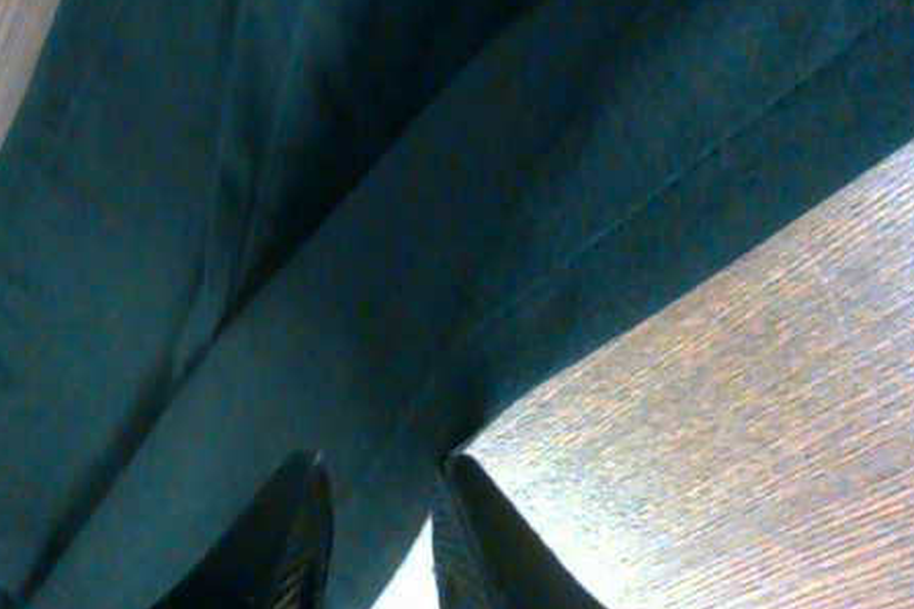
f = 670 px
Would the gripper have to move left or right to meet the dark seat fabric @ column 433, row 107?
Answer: right
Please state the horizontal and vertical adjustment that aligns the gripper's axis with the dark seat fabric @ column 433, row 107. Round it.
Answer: 1 cm to the right, 4 cm up
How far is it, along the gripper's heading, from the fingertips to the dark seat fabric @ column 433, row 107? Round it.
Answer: 8 cm
